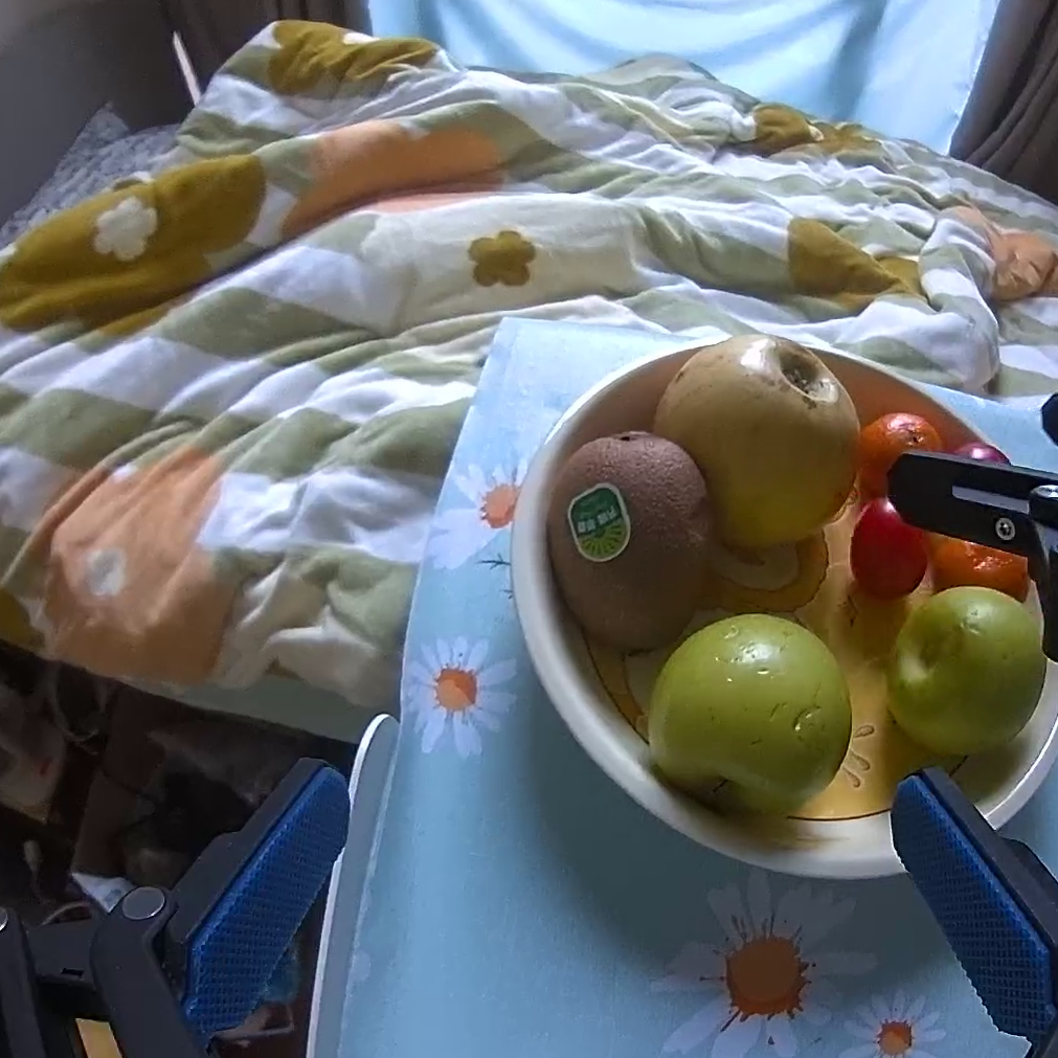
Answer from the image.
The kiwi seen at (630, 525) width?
I'd say 4.7 cm.

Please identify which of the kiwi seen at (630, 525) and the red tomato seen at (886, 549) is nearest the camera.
The kiwi is in front.

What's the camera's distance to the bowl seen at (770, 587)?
21.9 cm, roughly.

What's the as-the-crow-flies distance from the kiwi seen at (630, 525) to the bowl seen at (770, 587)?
Estimated: 6.8 cm.

